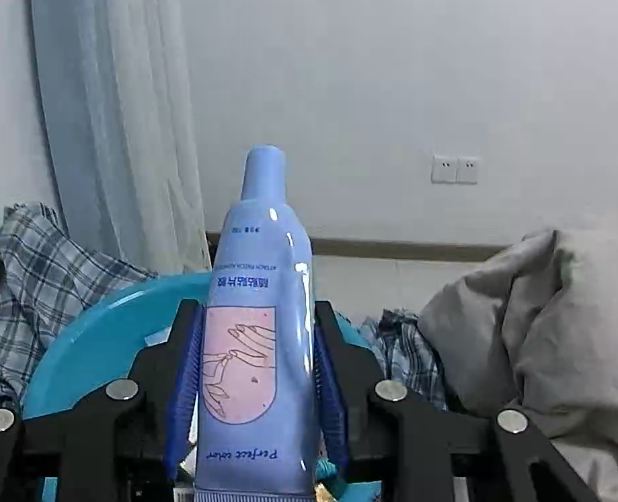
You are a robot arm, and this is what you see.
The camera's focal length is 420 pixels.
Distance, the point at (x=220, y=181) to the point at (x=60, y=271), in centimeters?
I get 96.2 centimeters.

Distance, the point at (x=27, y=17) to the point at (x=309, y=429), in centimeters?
I get 91.5 centimeters.

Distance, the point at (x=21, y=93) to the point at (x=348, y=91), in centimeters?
I get 92.0 centimeters.

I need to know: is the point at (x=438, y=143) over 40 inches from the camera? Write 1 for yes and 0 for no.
1

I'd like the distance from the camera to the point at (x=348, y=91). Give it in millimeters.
The camera is 1204 millimeters from the point at (x=348, y=91).

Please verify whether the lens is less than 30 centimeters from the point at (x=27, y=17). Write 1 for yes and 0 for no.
0

